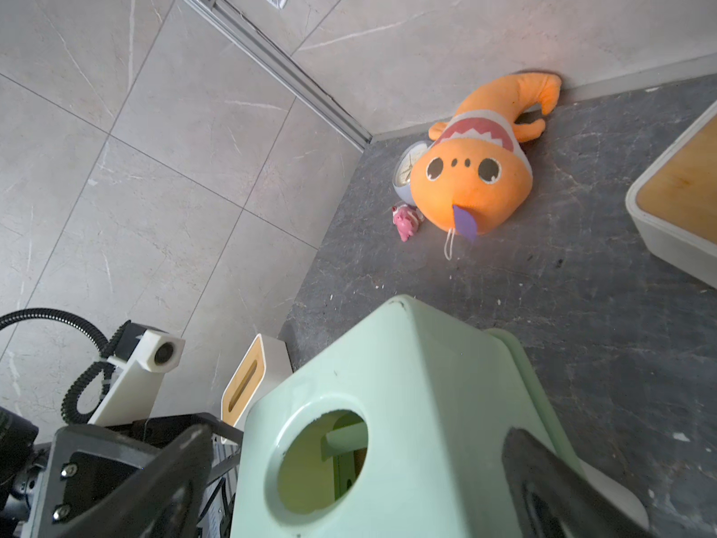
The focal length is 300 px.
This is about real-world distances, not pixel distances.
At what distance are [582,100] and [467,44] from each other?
0.152 meters

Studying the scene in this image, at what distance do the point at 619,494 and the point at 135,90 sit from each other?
80.1 centimetres

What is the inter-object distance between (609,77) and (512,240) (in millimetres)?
195

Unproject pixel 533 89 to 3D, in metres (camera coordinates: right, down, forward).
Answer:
(0.207, -0.197, 0.354)

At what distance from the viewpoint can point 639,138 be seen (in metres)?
0.271

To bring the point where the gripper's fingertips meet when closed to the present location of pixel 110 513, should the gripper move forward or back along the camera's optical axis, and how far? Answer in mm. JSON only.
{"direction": "back", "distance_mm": 34}

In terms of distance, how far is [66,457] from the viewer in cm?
19.8

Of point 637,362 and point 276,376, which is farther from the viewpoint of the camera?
point 276,376

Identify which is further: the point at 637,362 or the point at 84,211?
the point at 84,211

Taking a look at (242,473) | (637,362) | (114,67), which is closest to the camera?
(242,473)

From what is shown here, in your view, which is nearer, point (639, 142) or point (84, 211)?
point (639, 142)

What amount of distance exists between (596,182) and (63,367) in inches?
34.70

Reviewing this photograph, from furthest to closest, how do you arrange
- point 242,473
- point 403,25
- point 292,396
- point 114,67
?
point 114,67, point 403,25, point 242,473, point 292,396

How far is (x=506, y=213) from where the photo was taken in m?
0.313

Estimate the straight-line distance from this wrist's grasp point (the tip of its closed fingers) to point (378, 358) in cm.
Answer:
3.5

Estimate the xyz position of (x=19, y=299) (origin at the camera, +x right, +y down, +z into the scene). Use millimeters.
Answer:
(-591, 50, 529)

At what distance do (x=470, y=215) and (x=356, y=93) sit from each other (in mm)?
444

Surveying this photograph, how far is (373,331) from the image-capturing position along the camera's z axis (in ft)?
0.440

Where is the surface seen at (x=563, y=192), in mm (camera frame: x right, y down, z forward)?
(210, -74, 307)

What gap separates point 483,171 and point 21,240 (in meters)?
0.730

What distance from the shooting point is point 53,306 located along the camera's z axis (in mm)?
554

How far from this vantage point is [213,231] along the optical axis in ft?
2.146

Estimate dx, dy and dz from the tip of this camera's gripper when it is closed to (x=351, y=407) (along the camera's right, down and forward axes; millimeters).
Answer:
(-5, 6, 37)

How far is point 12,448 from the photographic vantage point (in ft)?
0.793

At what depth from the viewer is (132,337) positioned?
10.95 inches

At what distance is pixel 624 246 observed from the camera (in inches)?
9.84

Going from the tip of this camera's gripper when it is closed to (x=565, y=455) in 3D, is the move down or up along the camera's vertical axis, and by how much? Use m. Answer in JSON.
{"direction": "down", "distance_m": 0.022}
